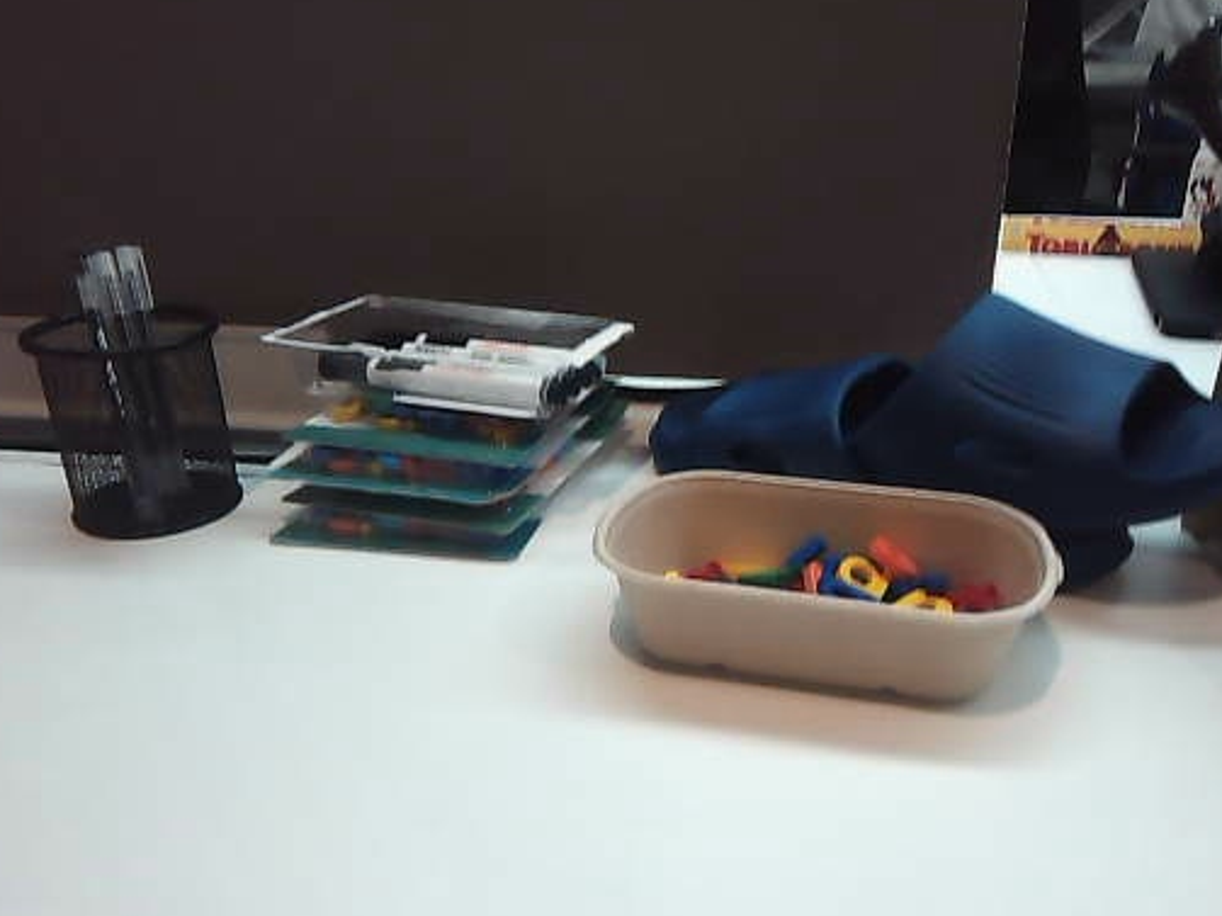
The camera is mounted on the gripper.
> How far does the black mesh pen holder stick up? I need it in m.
approx. 0.096 m
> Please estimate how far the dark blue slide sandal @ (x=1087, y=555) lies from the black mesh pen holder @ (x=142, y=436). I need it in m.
approx. 0.471 m
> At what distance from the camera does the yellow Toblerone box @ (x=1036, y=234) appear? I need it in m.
approx. 1.224 m
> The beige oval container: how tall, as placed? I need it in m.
approx. 0.047 m
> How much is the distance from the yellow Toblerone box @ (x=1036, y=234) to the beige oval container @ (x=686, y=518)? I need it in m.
approx. 0.858 m
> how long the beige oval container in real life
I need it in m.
approx. 0.171 m
